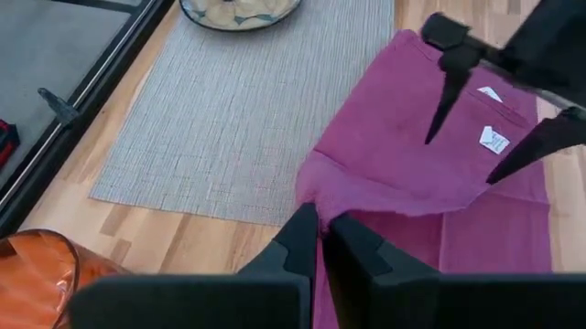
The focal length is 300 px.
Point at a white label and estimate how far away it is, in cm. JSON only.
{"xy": [495, 142], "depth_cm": 36.8}
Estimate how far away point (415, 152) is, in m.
0.367
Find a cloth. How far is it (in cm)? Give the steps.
Position in the image: (471, 225)
Edges: (336, 115), (548, 227)
Apparent span = √((548 − 336)² + (227 − 115)²) = 240 px
Actual span ≈ 27.0 cm
Distance = focal length × actual span ÷ apparent span = 300 × 27.0 ÷ 240 = 33.8 cm
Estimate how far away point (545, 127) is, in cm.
23.8
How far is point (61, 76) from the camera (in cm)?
159.1
